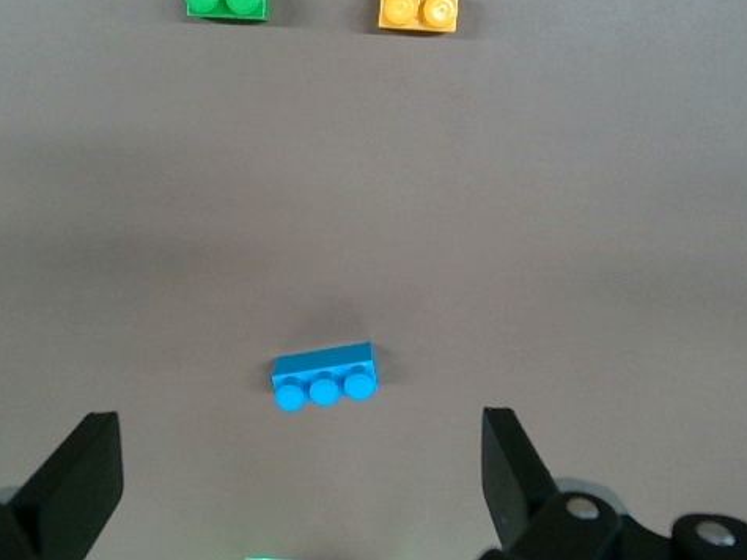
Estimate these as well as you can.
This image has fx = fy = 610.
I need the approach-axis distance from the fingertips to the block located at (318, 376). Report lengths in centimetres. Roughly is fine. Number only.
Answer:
38
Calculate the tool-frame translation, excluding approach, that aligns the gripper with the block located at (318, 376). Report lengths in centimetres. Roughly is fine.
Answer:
left: 1, then down: 14
